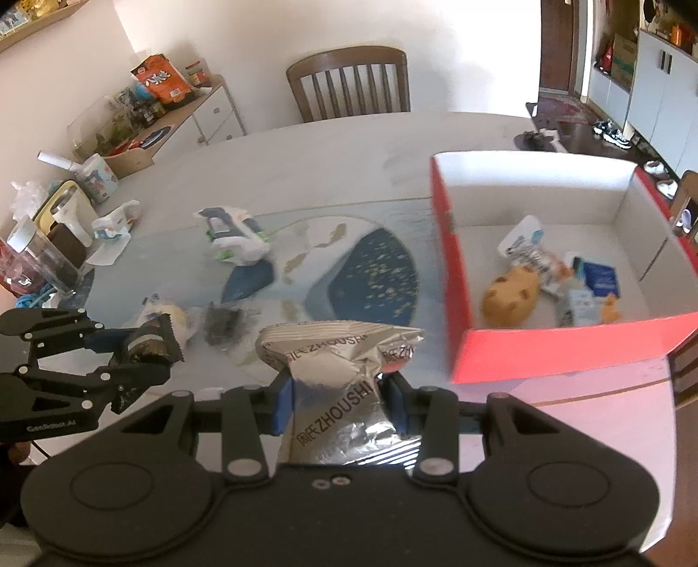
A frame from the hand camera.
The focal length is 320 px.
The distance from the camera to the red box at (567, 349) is two hundred six millimetres.
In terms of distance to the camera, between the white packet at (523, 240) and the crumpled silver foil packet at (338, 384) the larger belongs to the white packet.
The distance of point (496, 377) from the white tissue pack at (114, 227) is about six hundred sixty-six millimetres.
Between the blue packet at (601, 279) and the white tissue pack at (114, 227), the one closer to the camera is the blue packet.
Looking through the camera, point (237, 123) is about one thousand two hundred eighteen millimetres away.
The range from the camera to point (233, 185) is five hundred fifty-six millimetres.
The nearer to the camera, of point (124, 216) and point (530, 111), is point (530, 111).
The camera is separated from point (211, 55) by nine hundred sixty-six millimetres.
